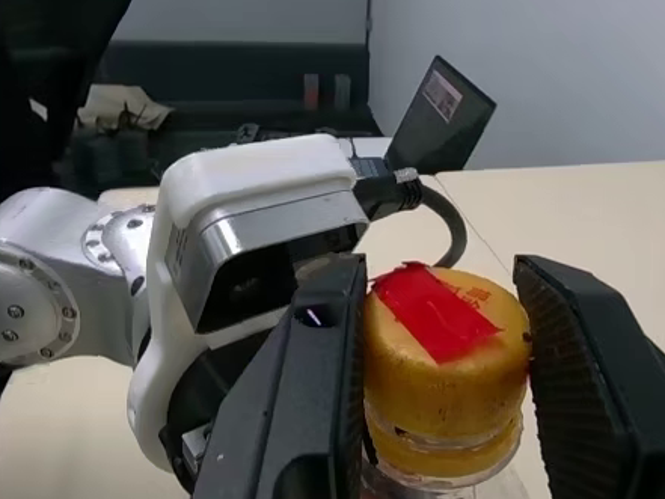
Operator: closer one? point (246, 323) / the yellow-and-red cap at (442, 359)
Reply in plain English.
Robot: The yellow-and-red cap at (442, 359) is closer.
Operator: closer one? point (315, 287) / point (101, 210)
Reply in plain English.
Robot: Point (315, 287) is closer.
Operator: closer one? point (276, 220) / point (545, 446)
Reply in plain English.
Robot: Point (545, 446) is closer.
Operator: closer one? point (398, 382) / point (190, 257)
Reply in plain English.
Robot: Point (398, 382) is closer.
